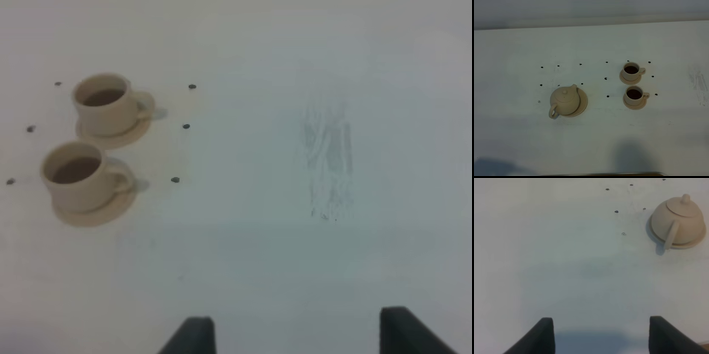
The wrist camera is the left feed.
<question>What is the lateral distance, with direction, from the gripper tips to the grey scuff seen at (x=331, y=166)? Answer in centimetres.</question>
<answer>right 5.4</answer>
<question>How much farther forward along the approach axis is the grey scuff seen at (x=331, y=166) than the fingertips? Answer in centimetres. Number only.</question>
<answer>36.4</answer>
